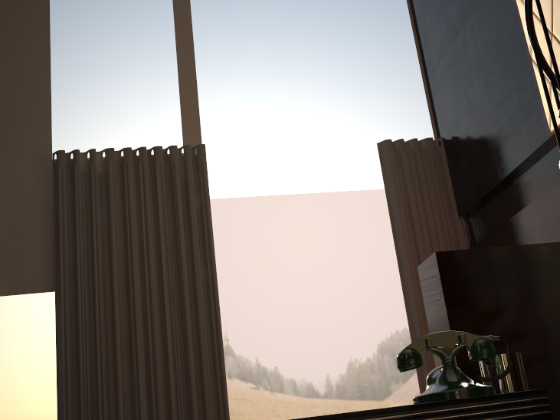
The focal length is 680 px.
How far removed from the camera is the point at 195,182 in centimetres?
614

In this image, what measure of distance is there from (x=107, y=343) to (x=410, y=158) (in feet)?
10.7

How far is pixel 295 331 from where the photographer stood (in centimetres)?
647

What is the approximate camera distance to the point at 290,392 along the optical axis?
247 inches

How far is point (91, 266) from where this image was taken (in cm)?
574

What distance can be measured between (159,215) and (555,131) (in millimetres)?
3727

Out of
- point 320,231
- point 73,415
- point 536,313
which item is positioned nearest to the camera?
point 536,313

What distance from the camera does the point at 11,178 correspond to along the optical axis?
5.99 metres

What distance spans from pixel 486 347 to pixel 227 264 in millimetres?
5456

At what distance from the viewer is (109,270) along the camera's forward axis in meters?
5.74

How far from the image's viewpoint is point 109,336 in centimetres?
555

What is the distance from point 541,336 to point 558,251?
52 cm

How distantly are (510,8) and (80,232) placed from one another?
391cm

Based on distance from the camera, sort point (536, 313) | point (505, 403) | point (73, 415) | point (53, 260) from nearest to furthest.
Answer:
point (505, 403), point (536, 313), point (73, 415), point (53, 260)

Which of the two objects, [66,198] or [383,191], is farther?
[383,191]

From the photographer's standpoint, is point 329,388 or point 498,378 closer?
point 498,378

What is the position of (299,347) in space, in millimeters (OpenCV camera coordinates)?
(183, 1310, 6424)

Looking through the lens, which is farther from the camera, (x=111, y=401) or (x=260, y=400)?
(x=260, y=400)

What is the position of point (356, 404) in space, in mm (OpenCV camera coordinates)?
(720, 1826, 6304)

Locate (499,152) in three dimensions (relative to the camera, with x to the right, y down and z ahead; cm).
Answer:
(178, -47, 548)

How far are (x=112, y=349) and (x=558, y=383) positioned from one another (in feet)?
11.4

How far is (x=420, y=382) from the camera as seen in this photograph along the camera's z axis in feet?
19.1

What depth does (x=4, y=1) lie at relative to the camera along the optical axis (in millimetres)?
6600
